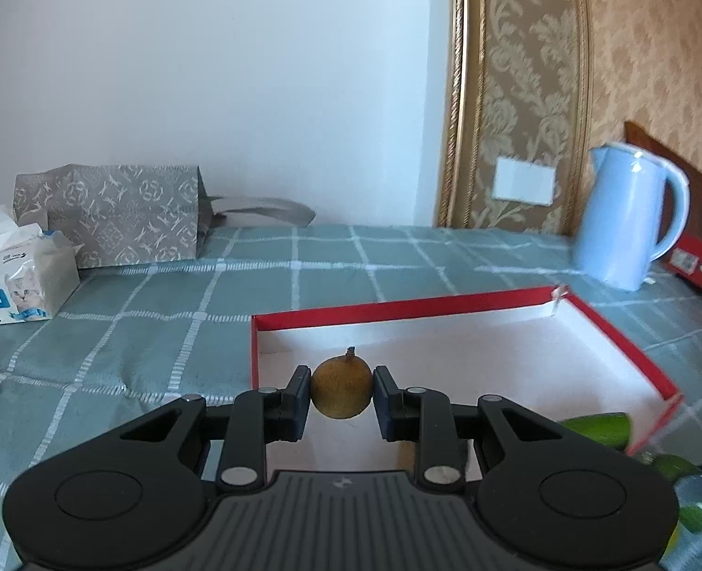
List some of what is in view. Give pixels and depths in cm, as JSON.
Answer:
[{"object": "small brown fruit", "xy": [341, 389], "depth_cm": 13.2}, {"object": "paper bag", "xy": [114, 215], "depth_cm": 35.4}, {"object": "checked tablecloth", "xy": [170, 354], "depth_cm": 24.8}, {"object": "kettle", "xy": [623, 224], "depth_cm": 42.8}, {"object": "red box", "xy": [614, 340], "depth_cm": 25.9}]

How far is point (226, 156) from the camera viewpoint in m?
0.636

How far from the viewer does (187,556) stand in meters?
0.036

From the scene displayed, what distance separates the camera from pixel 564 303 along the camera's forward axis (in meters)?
0.325

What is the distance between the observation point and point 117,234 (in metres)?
0.358

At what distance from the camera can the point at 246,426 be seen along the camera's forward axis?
76 millimetres

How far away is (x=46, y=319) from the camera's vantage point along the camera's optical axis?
257mm

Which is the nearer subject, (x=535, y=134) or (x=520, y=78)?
(x=520, y=78)

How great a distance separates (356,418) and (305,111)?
24.01 inches

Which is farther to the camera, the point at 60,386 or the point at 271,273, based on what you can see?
the point at 271,273

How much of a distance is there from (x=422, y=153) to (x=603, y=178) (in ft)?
1.256

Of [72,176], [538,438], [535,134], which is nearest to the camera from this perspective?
[538,438]

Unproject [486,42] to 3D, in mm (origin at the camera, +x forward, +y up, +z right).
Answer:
(533, 490, 276)

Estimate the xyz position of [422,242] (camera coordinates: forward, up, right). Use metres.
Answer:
(0.535, 0.067, 0.113)

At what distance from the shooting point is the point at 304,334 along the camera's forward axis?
265 millimetres

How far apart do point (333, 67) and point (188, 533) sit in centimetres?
73.4

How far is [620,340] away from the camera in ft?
0.826

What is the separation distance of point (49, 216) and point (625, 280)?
2.800ft
